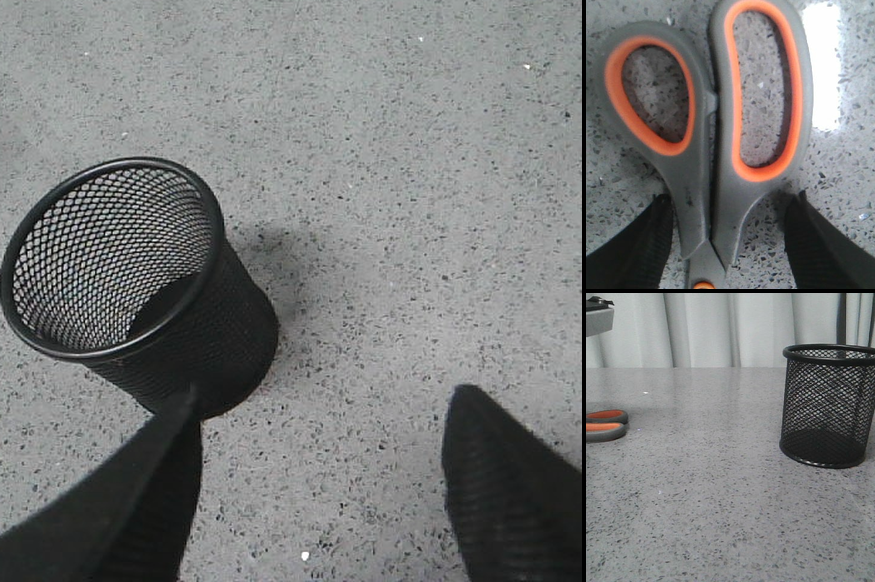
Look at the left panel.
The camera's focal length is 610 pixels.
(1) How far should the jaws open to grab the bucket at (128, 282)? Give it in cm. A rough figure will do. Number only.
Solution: 8
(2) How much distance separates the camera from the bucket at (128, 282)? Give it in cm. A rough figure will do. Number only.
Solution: 31
